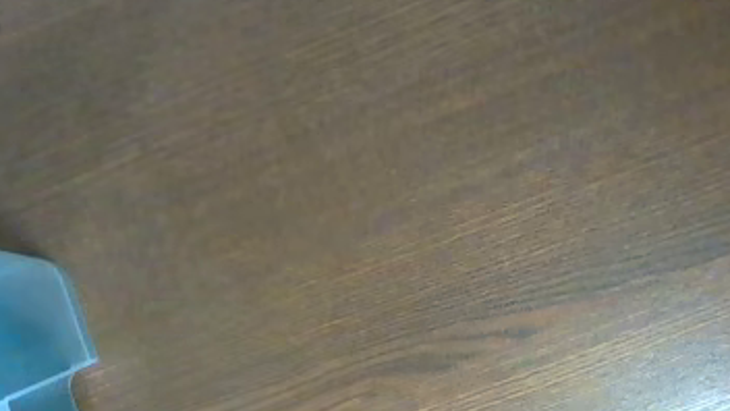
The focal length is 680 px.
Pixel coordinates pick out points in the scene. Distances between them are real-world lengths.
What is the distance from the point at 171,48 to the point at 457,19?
0.555 ft

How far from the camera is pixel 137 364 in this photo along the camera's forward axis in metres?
0.394

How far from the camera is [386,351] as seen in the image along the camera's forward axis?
378mm

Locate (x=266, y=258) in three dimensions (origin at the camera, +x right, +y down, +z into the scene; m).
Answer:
(-0.056, 0.031, 0.391)

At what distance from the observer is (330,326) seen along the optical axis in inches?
15.08

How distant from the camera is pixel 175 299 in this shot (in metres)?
0.395

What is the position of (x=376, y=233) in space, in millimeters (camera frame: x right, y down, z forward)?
(7, 16, 386)

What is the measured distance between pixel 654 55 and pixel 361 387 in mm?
252

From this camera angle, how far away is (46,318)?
369 mm

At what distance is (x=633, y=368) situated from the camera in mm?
361

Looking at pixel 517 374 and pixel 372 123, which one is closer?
pixel 517 374

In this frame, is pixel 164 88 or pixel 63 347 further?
pixel 164 88

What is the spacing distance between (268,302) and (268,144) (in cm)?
9.1

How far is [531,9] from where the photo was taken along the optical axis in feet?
1.275

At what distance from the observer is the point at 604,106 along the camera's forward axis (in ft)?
1.240

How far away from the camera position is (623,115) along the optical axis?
37.6 centimetres

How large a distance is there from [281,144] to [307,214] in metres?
0.044

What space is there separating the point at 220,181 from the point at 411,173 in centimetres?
11.1

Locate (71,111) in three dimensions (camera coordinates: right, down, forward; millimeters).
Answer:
(-173, -55, 414)

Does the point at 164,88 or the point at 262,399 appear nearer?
the point at 262,399

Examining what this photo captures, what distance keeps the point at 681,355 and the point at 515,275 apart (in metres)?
0.103
